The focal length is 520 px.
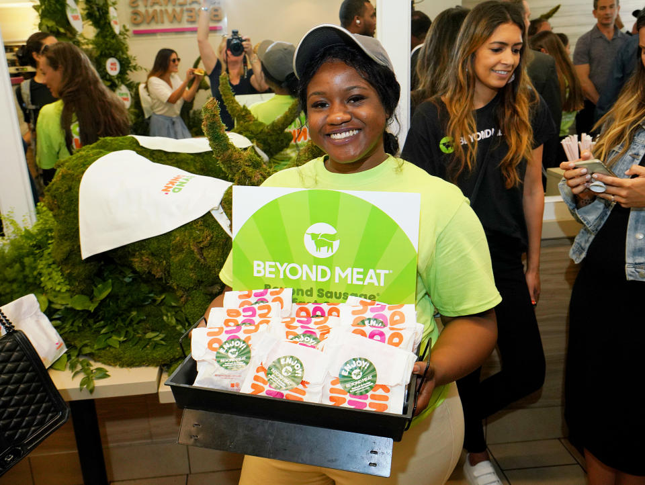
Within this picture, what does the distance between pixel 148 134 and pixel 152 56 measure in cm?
35

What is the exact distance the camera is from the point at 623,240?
160 centimetres

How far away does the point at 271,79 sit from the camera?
2.35 metres

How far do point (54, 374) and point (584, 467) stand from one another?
2.23m

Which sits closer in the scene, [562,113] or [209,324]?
[209,324]

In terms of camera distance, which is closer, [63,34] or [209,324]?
[209,324]

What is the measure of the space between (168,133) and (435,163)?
1.35m

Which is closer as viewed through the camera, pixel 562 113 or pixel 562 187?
pixel 562 187

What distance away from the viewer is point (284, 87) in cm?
232

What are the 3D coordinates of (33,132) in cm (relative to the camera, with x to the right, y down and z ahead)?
(-130, -49, 236)

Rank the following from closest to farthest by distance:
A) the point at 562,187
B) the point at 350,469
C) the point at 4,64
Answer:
the point at 350,469 < the point at 562,187 < the point at 4,64

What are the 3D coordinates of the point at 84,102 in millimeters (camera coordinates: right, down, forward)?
(-1064, -627, 2346)

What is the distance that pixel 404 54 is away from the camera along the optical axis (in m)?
2.21

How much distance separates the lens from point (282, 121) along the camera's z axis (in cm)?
218

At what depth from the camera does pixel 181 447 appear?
2.35 metres

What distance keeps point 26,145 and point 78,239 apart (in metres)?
0.82

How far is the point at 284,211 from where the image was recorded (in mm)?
957

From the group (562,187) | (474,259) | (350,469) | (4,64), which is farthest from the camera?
(4,64)

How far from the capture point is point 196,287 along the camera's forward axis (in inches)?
70.3

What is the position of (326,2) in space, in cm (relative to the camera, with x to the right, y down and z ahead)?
(2, -102, 223)

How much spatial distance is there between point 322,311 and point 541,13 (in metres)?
2.15

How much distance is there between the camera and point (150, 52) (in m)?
2.38

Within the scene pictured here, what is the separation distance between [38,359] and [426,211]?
3.37ft
